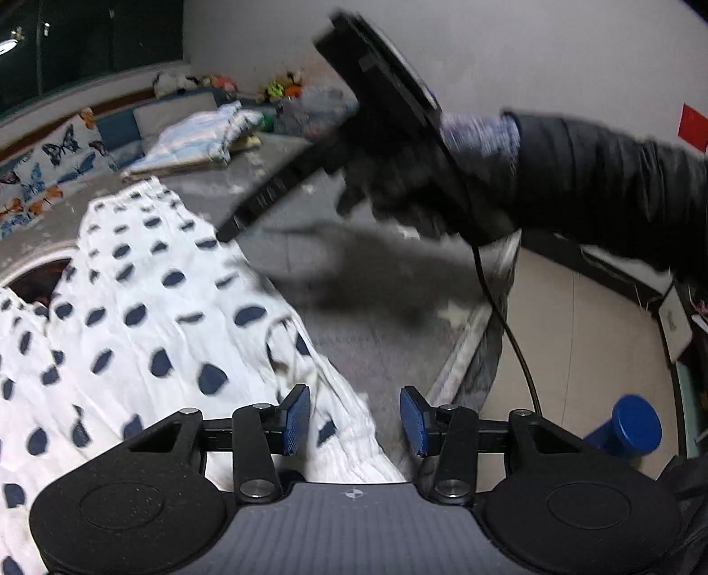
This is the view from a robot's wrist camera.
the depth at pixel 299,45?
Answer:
about 65.9 inches
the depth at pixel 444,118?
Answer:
about 7.0 inches
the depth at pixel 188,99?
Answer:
about 66.2 inches
